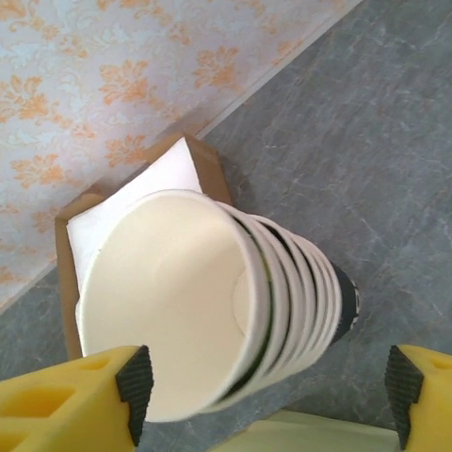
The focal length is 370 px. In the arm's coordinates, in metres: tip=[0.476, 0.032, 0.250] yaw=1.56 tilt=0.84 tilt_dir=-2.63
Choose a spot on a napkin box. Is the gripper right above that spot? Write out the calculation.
Napkin box: at (204, 157)
Going straight down, the gripper lands at: (411, 328)
Error right in the image ≈ -0.183 m
Error up in the image ≈ 0.171 m
Image right, in the arm's axes = (cos(yaw), sin(yaw)) = (cos(1.56), sin(1.56)) = (0.011, 1.000)
Image up, in the arm's axes = (-sin(yaw), cos(yaw)) = (-1.000, 0.011)
Move = error right × image right + error up × image up = -0.183 × (0.011, 1.000) + 0.171 × (-1.000, 0.011) = (-0.173, -0.181) m
New position = tip + move = (0.476, 0.032) + (-0.173, -0.181) = (0.303, -0.149) m
Length of the move = √((-0.173)² + (-0.181)²) = 0.250 m
Lined up (within 0.02 m)? 0.250 ≥ 0.02, so no
